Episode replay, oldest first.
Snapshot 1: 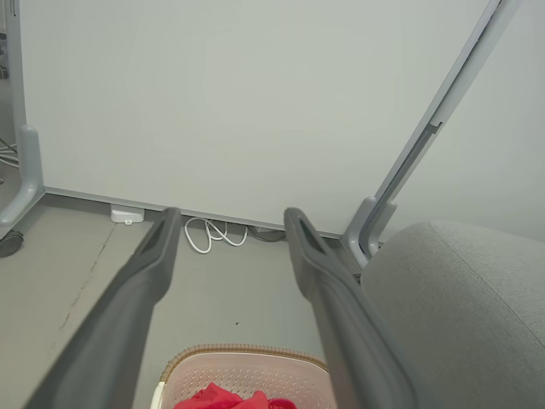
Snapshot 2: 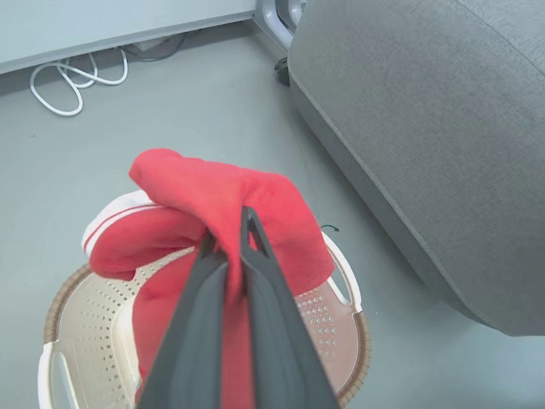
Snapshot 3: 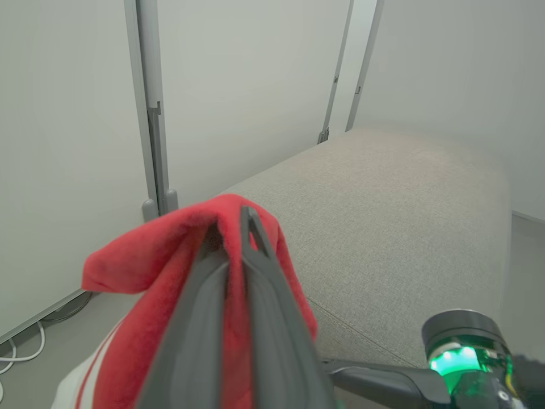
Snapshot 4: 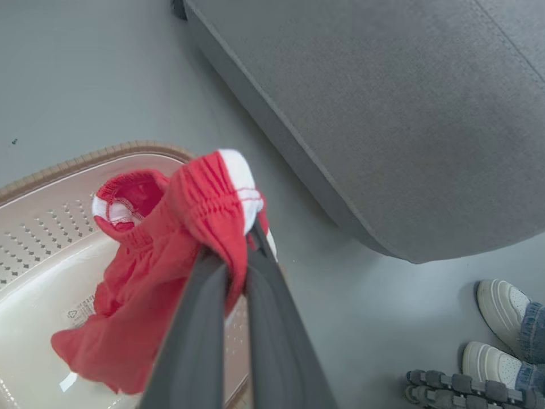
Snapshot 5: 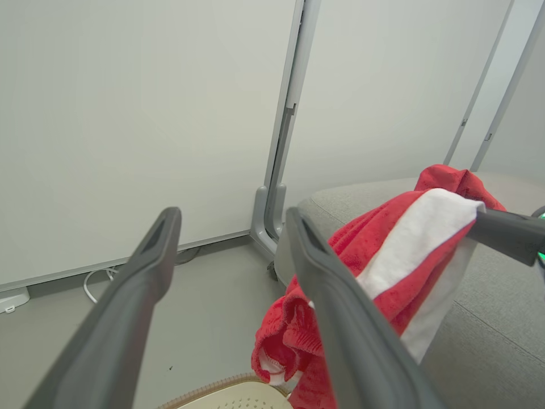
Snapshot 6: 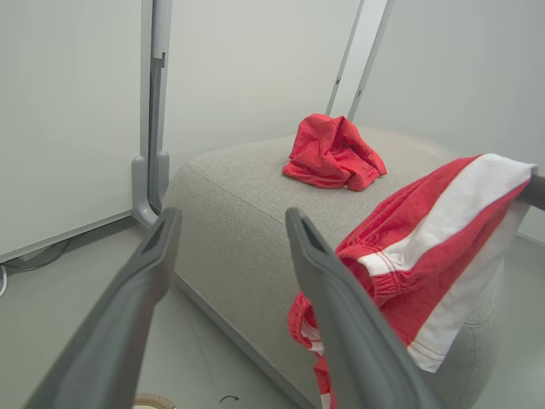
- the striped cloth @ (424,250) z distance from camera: 19.3 cm
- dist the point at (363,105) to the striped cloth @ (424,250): 139.7 cm
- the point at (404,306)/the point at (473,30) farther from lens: the point at (473,30)
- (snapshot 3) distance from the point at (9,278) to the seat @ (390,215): 78.1 cm
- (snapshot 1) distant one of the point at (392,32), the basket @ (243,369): the point at (392,32)
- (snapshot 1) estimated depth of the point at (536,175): 95.3 cm
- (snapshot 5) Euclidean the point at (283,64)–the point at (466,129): 115.1 cm
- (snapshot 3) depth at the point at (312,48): 114.3 cm
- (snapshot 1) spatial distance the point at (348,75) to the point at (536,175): 76.5 cm
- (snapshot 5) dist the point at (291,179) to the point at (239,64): 42.1 cm
